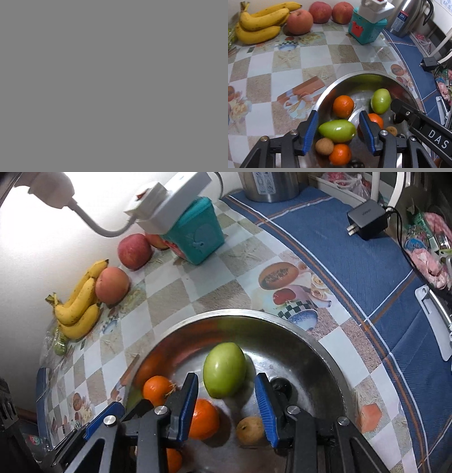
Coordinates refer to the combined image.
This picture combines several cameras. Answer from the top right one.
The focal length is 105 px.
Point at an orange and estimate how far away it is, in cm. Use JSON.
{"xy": [343, 106], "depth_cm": 15.7}
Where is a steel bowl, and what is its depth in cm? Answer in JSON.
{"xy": [362, 84], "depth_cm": 20.1}
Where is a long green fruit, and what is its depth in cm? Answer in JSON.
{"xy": [337, 130], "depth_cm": 13.8}
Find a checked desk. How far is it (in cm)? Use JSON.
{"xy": [259, 70], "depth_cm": 18.3}
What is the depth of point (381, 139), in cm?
7.0
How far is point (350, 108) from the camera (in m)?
0.160
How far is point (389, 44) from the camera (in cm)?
30.8
